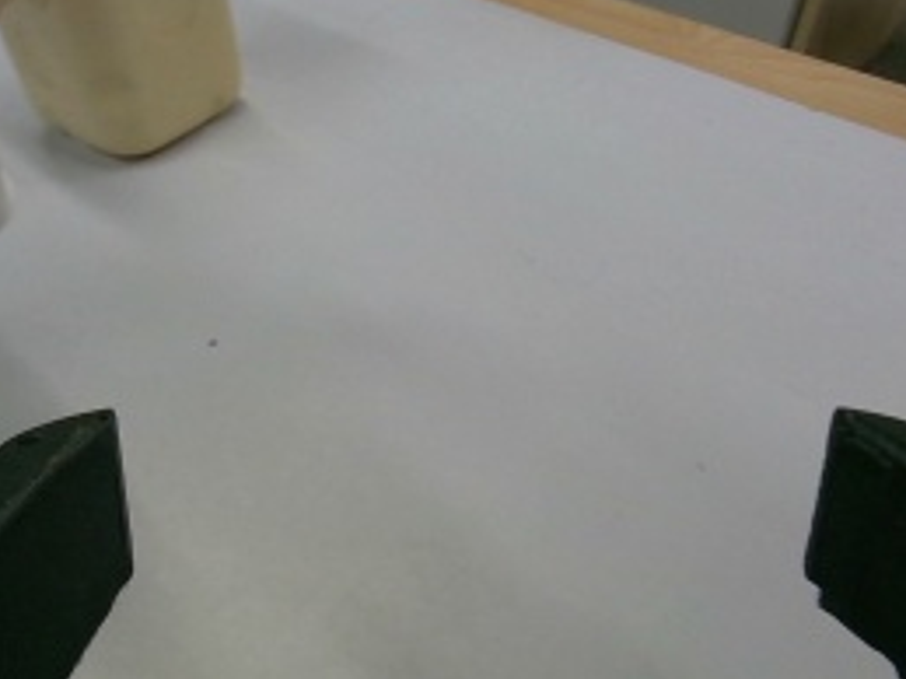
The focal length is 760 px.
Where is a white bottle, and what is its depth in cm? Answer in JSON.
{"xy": [120, 43], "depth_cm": 30.3}
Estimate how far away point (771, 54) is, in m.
0.423
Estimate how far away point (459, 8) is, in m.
0.440
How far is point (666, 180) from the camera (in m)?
0.317
